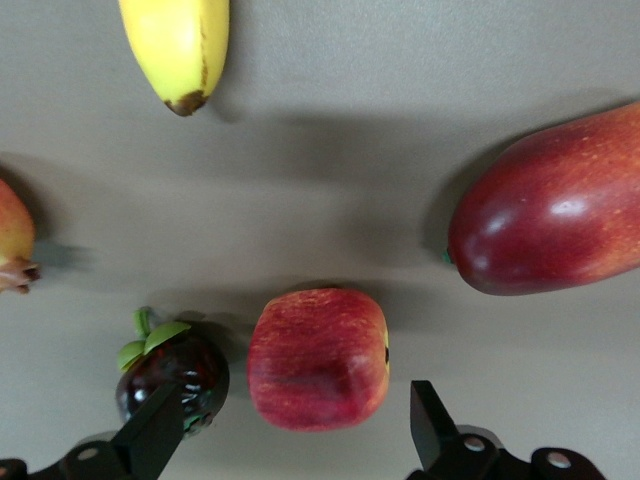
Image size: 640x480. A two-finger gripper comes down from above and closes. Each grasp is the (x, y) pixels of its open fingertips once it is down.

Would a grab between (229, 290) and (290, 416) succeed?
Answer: Yes

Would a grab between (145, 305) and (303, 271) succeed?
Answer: No

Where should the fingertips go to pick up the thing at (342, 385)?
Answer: [[235, 354], [408, 343]]

